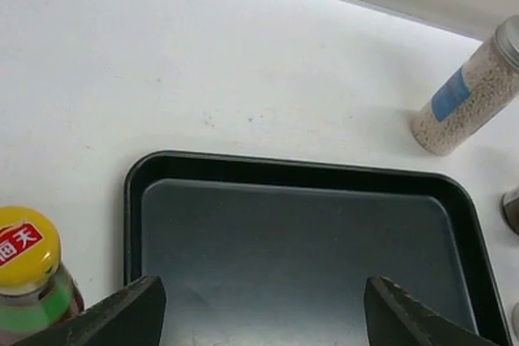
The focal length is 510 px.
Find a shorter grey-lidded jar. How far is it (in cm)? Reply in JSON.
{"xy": [518, 52], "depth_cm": 43.1}
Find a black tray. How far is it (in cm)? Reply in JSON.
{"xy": [264, 250], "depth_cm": 43.9}
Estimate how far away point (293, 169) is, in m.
0.46
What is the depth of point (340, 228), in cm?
47.4
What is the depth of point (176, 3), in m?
0.52
